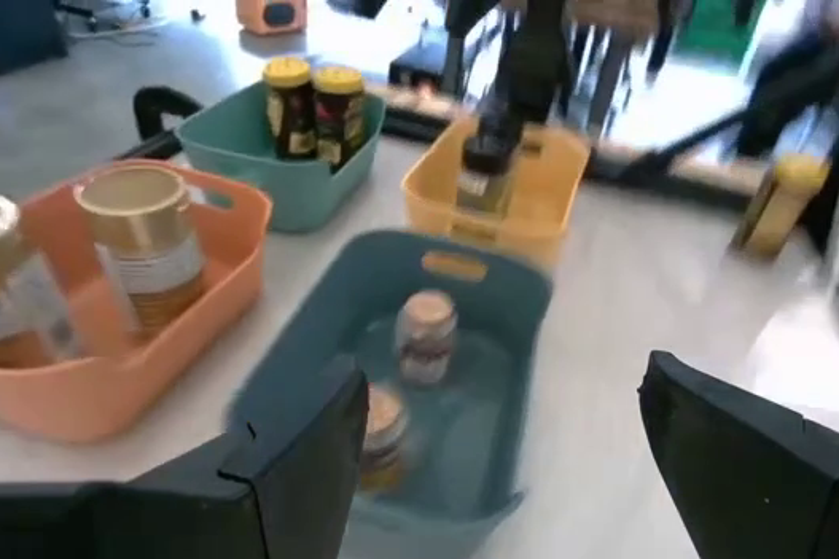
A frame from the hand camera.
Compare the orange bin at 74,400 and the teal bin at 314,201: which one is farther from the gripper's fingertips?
the teal bin

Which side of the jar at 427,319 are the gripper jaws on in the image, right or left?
right

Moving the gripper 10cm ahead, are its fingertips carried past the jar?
nope

